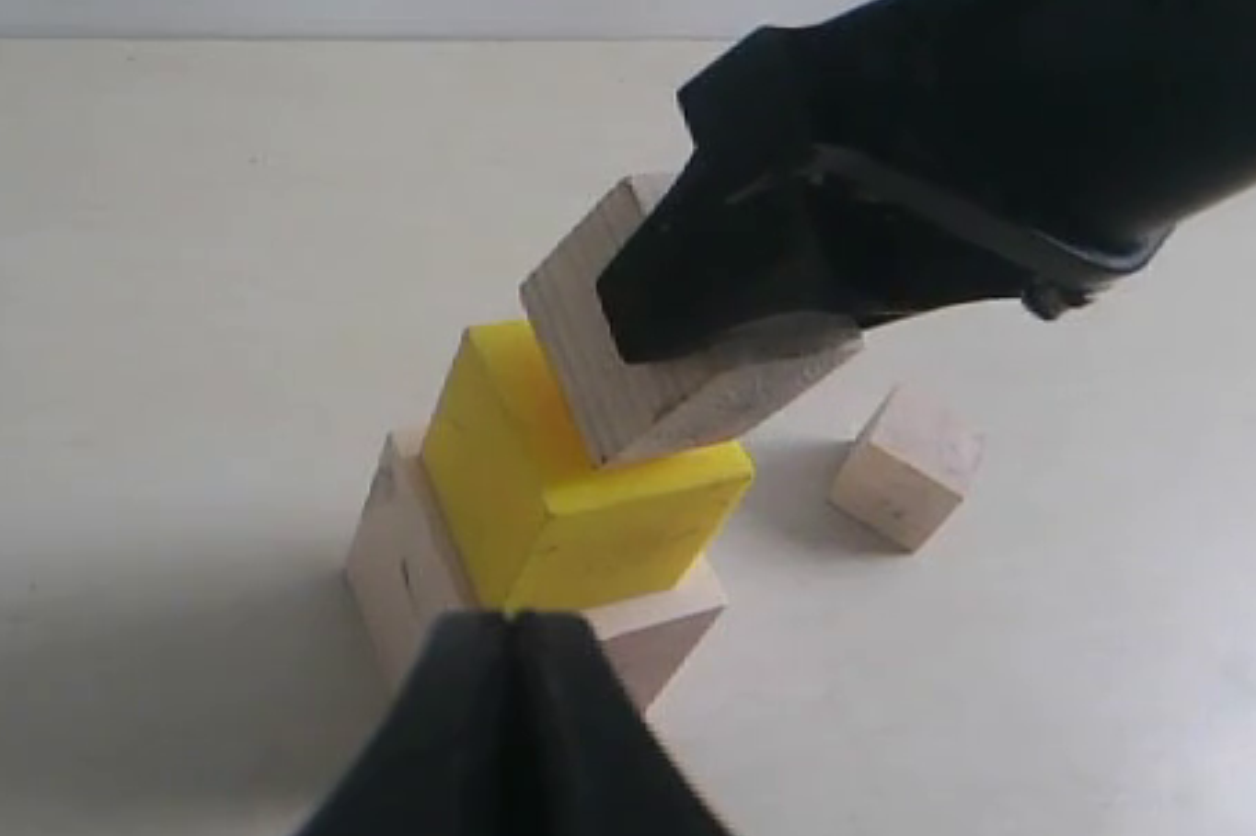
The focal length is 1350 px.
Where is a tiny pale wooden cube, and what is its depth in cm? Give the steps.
Pixel: (909, 470)
Edge pixels: (873, 529), (947, 410)
Size in the image = √((947 - 873)² + (529 - 410)²) = 140 px
Actual size ≈ 5.4 cm
Depth = focal length · actual size / size in the image = 1350 · 5.4 / 140 = 52.1 cm
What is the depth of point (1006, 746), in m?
0.482
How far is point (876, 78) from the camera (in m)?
0.240
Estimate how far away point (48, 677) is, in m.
0.409
